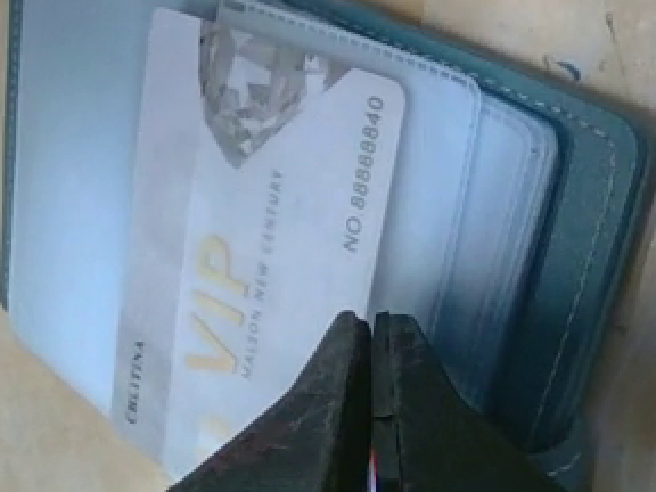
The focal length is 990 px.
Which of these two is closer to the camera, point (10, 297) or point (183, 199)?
point (183, 199)

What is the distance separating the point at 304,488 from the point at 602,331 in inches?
2.38

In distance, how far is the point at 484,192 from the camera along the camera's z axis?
0.133 metres

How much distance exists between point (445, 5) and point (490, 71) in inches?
0.63

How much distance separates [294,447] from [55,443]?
0.206 meters

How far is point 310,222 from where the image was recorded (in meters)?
0.158

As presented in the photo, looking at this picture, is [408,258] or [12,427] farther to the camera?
[12,427]

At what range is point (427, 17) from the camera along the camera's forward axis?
14.8 cm

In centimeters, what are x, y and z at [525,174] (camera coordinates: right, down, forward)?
(2.6, -0.9, 12.8)

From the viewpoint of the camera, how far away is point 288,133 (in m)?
0.158

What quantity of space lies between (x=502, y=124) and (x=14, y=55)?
5.10 inches

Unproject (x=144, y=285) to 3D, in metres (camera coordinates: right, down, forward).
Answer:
(-0.034, 0.007, 0.192)

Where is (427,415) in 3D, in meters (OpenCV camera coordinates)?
(0.010, 0.017, 0.101)

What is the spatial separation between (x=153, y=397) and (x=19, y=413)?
0.398ft

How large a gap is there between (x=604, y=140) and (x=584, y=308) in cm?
2.2

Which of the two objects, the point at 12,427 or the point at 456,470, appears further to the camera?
the point at 12,427

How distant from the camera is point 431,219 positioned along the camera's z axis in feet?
0.461

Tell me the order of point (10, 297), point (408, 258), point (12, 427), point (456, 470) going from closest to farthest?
point (456, 470), point (408, 258), point (10, 297), point (12, 427)

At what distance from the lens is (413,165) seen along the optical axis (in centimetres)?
14.1

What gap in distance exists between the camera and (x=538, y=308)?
5.18 inches

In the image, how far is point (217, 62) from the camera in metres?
0.168

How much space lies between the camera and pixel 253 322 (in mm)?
171

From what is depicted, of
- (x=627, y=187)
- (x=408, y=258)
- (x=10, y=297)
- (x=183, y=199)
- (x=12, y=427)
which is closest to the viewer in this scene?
(x=627, y=187)
